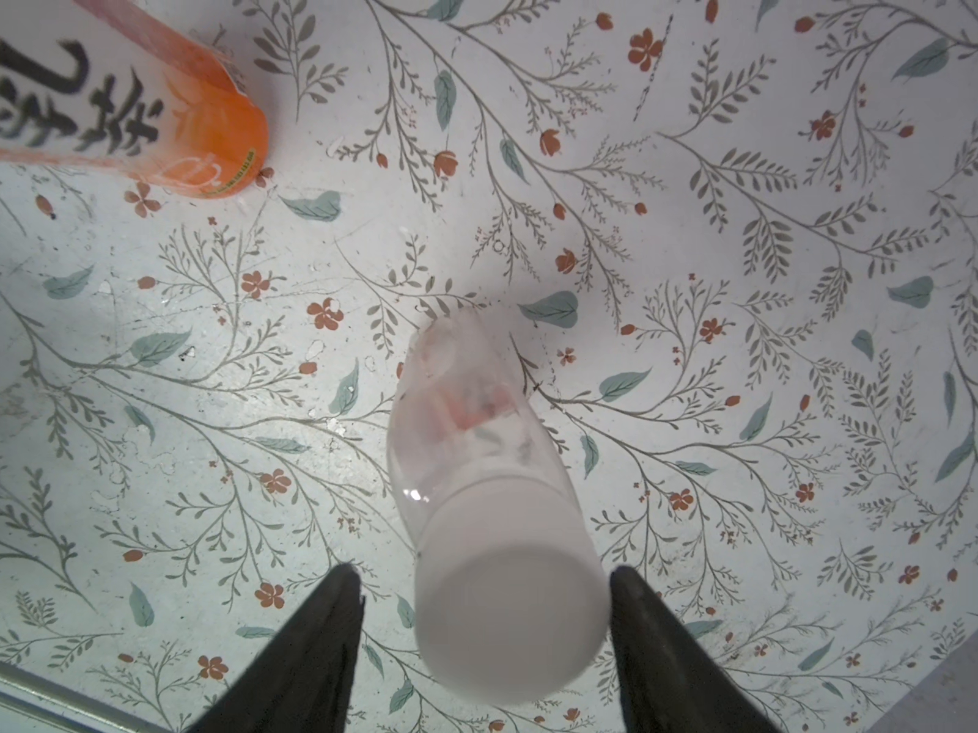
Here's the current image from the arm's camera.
Query: The gripper must shift which way to line up with the orange-label bottle, left or right?
Result: left
Query: how far till the fingertips are even with the orange-label bottle
I need it in millimetres. Number only.
Result: 42
